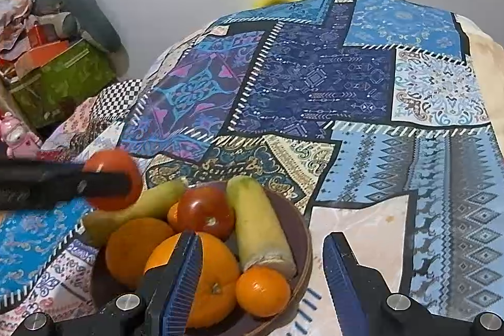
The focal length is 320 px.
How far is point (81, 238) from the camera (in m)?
0.324
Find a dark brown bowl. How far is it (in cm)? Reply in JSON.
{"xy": [239, 331], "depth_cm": 19.6}
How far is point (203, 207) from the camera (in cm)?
24.2
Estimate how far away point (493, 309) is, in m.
0.144
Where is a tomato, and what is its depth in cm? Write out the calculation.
Position in the image: (204, 209)
Edge pixels: (178, 203), (234, 217)
Span in the image = √((234 - 178)² + (217 - 203)²) = 58 px
Physical span ≈ 4.6 cm
Distance = focal length · physical span / span in the image = 320 · 4.6 / 58 = 25.4 cm
